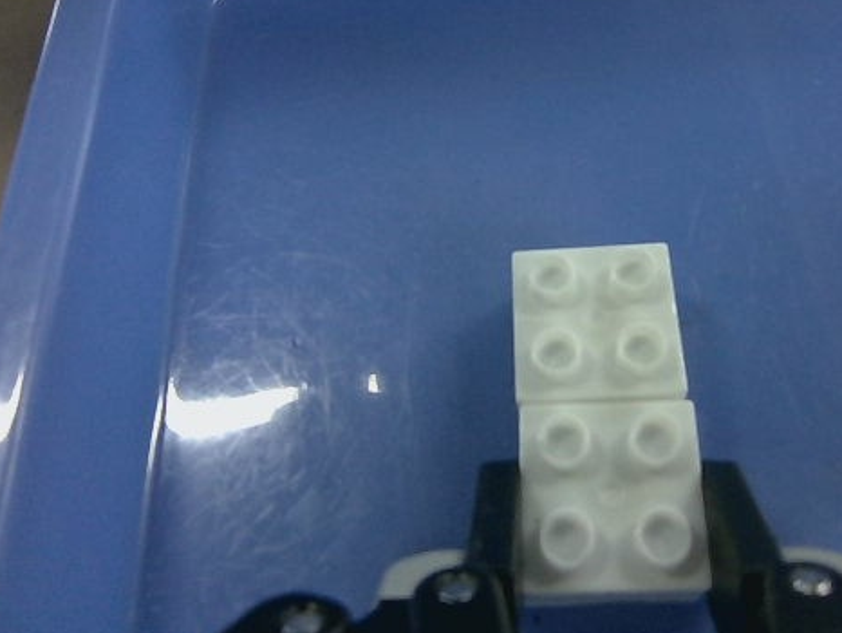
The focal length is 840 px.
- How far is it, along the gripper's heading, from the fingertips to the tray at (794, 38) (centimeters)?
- 7.8 cm
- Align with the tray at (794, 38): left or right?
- Right
